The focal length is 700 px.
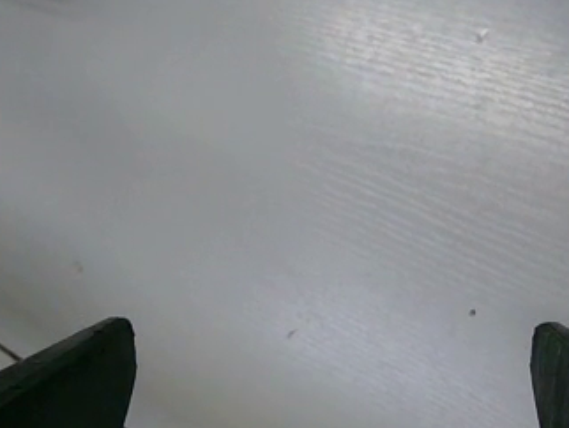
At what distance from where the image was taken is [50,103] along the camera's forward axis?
462 mm

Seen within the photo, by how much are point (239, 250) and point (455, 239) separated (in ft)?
0.41

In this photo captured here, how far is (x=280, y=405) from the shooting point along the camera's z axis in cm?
37.2

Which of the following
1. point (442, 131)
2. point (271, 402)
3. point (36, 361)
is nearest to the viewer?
point (36, 361)

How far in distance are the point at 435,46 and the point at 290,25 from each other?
3.16 inches

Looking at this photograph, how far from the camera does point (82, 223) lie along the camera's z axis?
45.2 cm

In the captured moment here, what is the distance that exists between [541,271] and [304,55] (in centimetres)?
15.7

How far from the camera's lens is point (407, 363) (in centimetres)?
32.7

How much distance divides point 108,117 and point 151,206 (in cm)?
6.2

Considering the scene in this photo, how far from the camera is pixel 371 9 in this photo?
1.078 feet

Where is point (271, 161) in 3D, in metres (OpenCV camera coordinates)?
(-0.006, -0.027, 0.366)

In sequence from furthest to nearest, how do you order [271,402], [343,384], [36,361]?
[271,402]
[343,384]
[36,361]

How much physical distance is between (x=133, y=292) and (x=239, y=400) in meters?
0.10

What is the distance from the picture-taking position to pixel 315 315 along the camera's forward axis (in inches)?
14.02

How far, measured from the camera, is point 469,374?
0.31m

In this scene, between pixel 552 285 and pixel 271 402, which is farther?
pixel 271 402

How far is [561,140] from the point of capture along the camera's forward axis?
0.28m

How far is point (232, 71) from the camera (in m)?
0.38

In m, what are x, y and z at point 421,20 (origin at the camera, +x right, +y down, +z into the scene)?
(0.063, -0.088, 0.315)

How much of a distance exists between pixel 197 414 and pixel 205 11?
0.746ft

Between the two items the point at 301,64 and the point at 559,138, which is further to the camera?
the point at 301,64

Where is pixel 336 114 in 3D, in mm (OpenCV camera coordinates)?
(26, -49, 343)

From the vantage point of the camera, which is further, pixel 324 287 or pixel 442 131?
pixel 324 287
